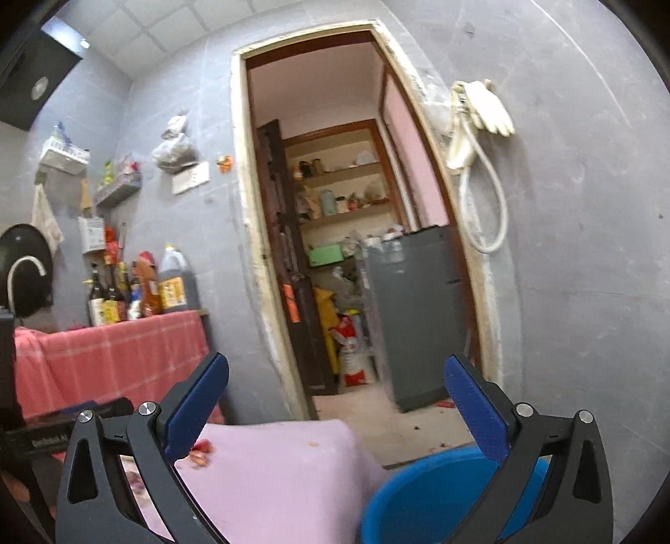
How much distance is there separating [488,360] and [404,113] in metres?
1.499

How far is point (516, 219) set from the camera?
631 mm

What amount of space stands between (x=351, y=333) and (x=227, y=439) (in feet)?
4.454

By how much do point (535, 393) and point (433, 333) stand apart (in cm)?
57.3

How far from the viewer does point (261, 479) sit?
9.44 inches

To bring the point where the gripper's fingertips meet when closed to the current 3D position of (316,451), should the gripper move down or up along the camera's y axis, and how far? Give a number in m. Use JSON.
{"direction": "down", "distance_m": 0.200}

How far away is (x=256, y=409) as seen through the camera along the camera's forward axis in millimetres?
800

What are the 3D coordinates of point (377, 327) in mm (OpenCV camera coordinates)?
(219, 231, 1215)

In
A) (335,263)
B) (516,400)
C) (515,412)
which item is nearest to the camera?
(515,412)

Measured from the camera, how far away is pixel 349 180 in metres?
2.130

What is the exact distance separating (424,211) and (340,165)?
0.909 meters

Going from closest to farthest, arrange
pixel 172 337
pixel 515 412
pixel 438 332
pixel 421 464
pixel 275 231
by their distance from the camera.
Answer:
1. pixel 515 412
2. pixel 421 464
3. pixel 172 337
4. pixel 438 332
5. pixel 275 231

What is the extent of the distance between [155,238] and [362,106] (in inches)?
81.72

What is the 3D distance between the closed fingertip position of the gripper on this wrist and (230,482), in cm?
27.9

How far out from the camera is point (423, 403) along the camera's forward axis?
1.125m

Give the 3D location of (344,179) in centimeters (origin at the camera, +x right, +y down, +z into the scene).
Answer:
(10.8, -86.9, 212.8)

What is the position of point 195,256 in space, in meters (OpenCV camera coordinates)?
(-0.488, -0.080, 0.824)

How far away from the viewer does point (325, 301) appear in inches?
67.53

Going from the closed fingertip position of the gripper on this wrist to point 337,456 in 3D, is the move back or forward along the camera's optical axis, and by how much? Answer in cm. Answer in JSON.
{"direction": "forward", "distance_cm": 15.9}

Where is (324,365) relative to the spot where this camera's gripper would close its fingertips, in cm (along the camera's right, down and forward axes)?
(-5.0, 51.9, 145.5)

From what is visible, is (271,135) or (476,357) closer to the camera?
(476,357)

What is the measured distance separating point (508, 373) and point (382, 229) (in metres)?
1.572

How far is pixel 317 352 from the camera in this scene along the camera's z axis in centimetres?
158.7

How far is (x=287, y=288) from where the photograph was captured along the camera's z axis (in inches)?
62.63

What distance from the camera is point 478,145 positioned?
590 millimetres

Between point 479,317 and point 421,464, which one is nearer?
point 421,464
